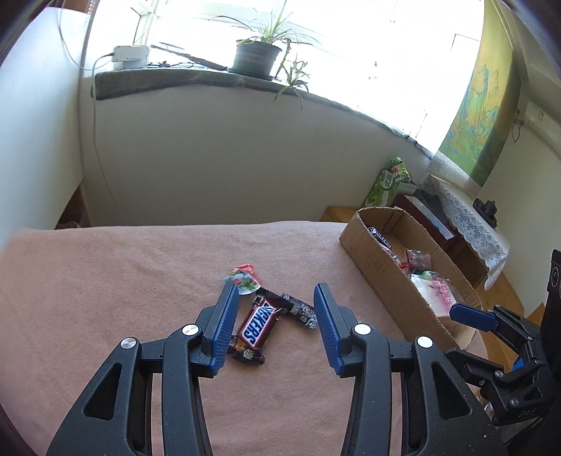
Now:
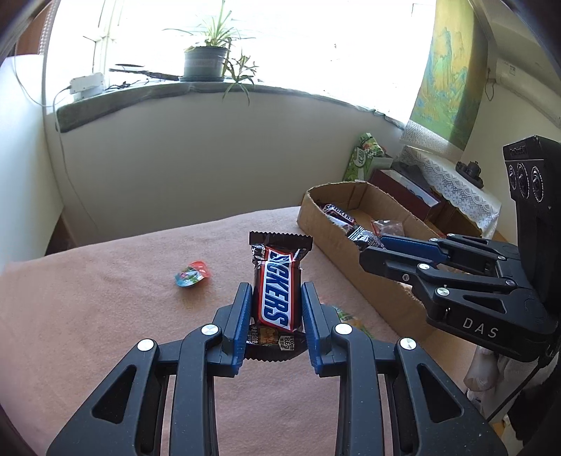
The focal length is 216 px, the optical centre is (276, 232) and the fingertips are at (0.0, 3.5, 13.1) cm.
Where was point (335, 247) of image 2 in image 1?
[377, 270]
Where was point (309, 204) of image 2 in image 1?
[358, 225]
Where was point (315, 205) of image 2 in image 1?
[365, 227]
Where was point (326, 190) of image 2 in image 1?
[370, 213]
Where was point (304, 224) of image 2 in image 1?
[348, 243]
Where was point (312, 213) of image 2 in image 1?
[360, 234]
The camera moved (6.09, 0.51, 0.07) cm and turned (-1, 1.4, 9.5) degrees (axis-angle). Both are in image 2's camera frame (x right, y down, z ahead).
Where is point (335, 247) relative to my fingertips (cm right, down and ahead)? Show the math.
Match in image 1: (377, 270)
Lens distortion: too large to triangulate
Depth ≈ 27.2 cm
Right of the camera ≈ 7.7 cm
Down from the camera ≈ 1.9 cm
Offset = (right, down, depth) - fingertips = (7.7, 1.9, 27.2) - (0.0, 3.5, 13.1) = (7.7, -1.6, 14.1) cm
Is that point where the fingertips would close? no
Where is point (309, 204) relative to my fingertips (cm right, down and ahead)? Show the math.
Match in image 1: (358, 225)
Lens distortion: too large to triangulate
Depth ≈ 29.4 cm
Right of the camera = (x - centre x) * depth / focal length = (309 - 276) * 29.4 / 216 = 4.5 cm
Down from the camera = (y - centre y) * depth / focal length = (204 - 232) * 29.4 / 216 = -3.8 cm
Offset = (right, down, depth) - fingertips = (4.5, -3.8, 29.4) - (0.0, 3.5, 13.1) = (4.5, -7.3, 16.3) cm
Is that point where the fingertips would close? no
